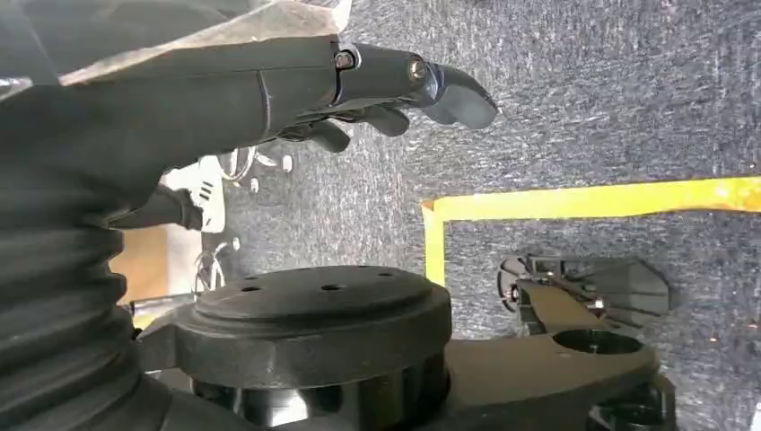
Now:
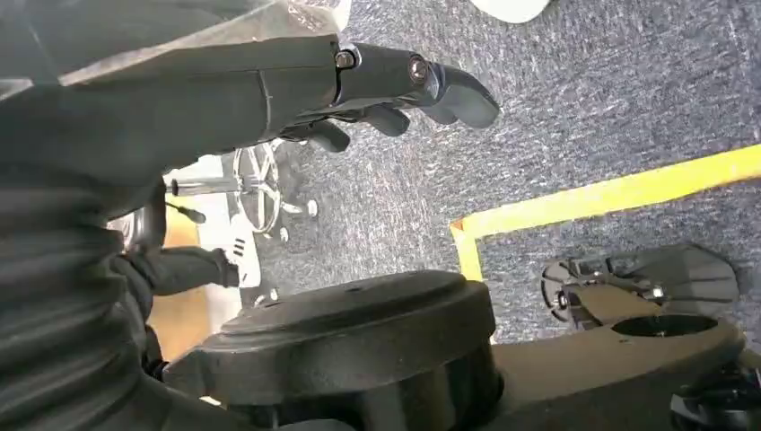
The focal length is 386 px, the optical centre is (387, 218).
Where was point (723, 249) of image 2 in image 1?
[664, 268]
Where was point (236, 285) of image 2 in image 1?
[198, 228]
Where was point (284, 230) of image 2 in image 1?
[255, 180]
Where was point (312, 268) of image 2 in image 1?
[279, 224]
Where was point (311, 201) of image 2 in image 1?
[287, 156]
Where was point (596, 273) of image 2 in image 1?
[549, 273]
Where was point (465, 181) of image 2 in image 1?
[443, 164]
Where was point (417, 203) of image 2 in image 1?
[393, 177]
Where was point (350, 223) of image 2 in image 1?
[323, 185]
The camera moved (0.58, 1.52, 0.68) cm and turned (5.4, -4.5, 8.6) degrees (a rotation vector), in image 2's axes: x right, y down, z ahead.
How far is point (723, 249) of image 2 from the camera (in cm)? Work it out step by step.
Same point in image 1: (664, 268)
Lens distortion: small
Corrected for the turn = (664, 268) rotated by (-5.4, 4.5, -8.6) degrees = (724, 262)
Parallax in y = 262 − 249 = 13 px
Pixels from centre = 262 − 218 = 44 px
Depth = (focal length × move down − pixels from centre × move ahead) / parallax = (386 × 1.52 − 44 × 0.68) / 13 = (586.72 − 29.92) / 13 = 556.8 / 13 = 42.8 cm
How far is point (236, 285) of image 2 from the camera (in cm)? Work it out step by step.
Same point in image 1: (198, 228)
Lens distortion: small
Corrected for the turn = (198, 228) rotated by (-5.4, 4.5, -8.6) degrees = (239, 289)
Parallax in y = 289 − 285 = 4 px, too small to triangulate
Depth ≈ 134.7 cm
